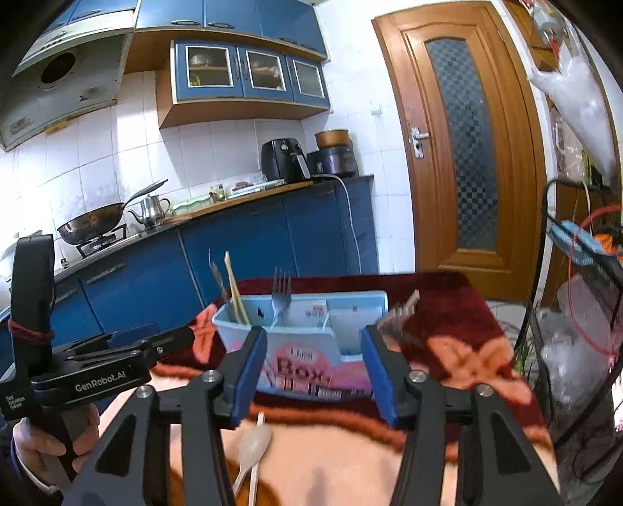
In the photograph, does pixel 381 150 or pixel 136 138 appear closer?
pixel 136 138

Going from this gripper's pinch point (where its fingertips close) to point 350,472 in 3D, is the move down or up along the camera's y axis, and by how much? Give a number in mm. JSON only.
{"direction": "down", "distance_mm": 145}

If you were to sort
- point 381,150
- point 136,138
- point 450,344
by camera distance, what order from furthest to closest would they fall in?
point 381,150 → point 136,138 → point 450,344

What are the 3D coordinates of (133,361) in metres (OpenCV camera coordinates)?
(-0.098, 0.050, 0.097)

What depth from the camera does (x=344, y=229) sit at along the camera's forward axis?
4.412 feet

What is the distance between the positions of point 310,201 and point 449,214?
0.789 m

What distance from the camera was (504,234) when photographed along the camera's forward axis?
3.300 feet

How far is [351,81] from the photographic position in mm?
1223

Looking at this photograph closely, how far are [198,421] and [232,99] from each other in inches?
50.28

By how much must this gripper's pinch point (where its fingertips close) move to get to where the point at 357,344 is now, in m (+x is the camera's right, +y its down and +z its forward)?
(0.053, 0.053, 0.146)

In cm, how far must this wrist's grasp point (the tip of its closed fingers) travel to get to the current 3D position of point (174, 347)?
10.7

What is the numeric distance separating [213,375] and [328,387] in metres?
0.193

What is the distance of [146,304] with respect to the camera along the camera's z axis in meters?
0.632

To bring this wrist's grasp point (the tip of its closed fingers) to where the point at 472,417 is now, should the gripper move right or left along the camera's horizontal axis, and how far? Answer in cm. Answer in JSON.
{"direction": "right", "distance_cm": 5.4}

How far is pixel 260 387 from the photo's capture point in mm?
271

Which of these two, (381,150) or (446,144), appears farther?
(381,150)

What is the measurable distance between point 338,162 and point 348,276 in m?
1.054

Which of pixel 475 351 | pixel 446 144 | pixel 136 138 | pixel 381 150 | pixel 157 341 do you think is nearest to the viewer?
pixel 157 341

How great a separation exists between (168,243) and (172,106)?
0.655 metres

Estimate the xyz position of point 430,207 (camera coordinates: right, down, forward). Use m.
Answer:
(0.679, -0.363, 1.222)

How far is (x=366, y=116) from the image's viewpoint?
129.5 centimetres

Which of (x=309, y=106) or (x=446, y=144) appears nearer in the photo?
(x=446, y=144)

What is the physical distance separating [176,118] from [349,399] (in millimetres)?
1333

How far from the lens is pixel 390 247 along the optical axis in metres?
1.608

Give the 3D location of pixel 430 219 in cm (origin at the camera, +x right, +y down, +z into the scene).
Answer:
(68.7, -29.8, 125.3)

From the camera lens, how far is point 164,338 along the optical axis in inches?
5.70

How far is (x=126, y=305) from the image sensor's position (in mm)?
579
